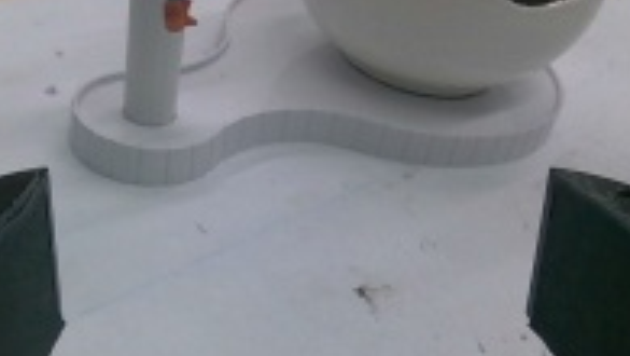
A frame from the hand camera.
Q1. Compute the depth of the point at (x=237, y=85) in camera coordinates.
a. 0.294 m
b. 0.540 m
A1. a. 0.294 m

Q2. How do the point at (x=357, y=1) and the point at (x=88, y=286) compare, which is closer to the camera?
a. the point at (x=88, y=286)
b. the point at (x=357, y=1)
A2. a. the point at (x=88, y=286)

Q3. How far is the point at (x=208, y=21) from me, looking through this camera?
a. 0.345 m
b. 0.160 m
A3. a. 0.345 m

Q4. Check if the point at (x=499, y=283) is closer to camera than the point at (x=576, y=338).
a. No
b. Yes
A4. a. No

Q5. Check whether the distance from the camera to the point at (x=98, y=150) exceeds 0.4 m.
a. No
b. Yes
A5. a. No

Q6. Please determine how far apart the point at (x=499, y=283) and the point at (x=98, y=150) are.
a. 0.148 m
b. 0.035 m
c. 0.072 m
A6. a. 0.148 m

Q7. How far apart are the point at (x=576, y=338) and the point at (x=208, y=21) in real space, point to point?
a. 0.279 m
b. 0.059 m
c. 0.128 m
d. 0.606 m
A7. a. 0.279 m

